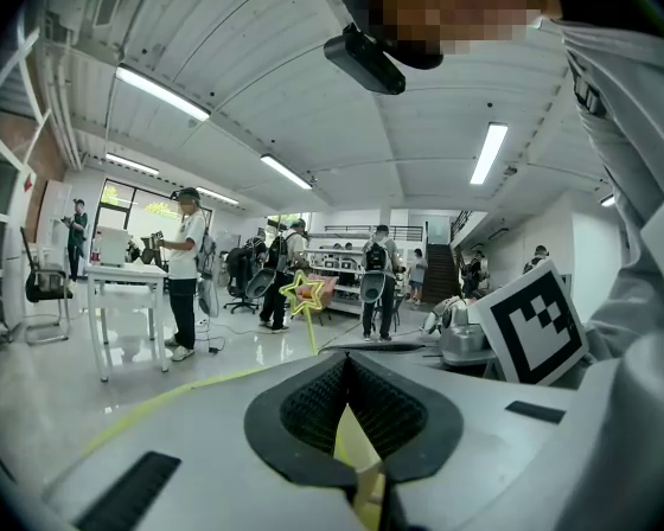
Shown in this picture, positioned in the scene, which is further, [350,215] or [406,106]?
[350,215]

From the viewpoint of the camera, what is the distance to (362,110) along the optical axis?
1.825 metres

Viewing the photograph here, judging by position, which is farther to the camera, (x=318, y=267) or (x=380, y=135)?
(x=318, y=267)

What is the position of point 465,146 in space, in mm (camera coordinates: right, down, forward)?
(1945, -1790, 1949)

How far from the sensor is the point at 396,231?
5.586 meters

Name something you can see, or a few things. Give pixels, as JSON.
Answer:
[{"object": "yellow star", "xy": [301, 295]}]

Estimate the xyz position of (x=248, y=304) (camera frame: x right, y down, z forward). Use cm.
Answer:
(-177.2, 81.0, 358.5)

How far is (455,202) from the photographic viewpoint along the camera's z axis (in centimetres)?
344.5

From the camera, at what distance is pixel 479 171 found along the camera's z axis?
182.9 cm

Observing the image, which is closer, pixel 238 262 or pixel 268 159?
pixel 268 159

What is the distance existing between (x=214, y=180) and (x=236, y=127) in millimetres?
2311

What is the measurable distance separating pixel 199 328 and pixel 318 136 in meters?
3.338

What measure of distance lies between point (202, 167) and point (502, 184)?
631.7 cm

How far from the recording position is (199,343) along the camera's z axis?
179.4cm

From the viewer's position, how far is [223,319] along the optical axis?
2.752 meters

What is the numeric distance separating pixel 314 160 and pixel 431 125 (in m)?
2.093

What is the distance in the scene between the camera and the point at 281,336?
2492mm

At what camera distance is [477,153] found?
1990mm
